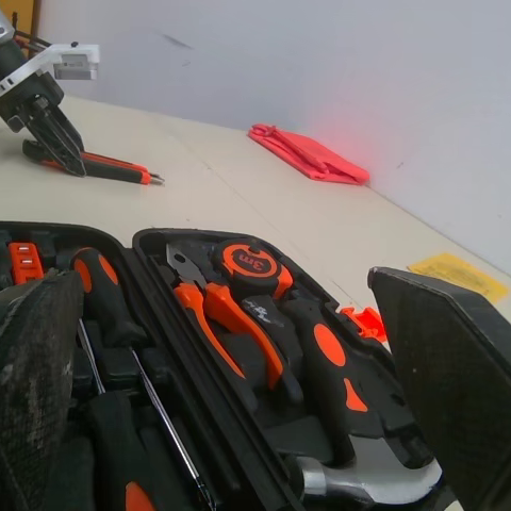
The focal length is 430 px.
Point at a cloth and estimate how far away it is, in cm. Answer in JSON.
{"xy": [307, 154], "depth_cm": 76.1}
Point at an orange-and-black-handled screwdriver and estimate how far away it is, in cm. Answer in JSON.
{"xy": [105, 298], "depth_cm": 25.6}
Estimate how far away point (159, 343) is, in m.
0.242
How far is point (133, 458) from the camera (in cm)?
17.8
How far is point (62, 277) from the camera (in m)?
0.088
